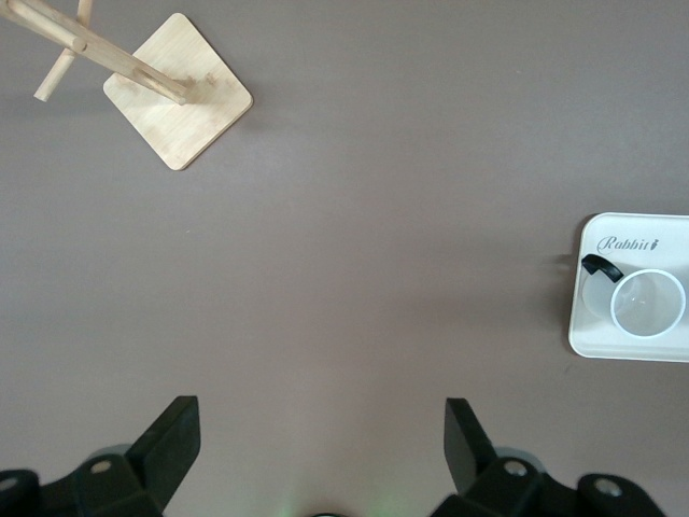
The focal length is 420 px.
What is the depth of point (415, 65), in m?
0.587
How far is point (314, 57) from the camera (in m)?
0.590
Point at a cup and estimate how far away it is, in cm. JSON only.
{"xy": [644, 301], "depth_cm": 61.2}
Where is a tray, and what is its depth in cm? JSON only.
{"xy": [637, 241], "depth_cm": 61.2}
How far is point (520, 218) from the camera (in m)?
0.615
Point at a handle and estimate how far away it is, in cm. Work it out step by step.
Location: (594, 263)
Opposite edges: (581, 260), (623, 275)
Apparent size = sqrt((623 - 581)**2 + (275 - 260)**2) = 45 px
True size ~ 5.7 cm
Distance from the camera = focal length * true size / apparent size = 420 * 5.7 / 45 = 53.2 cm
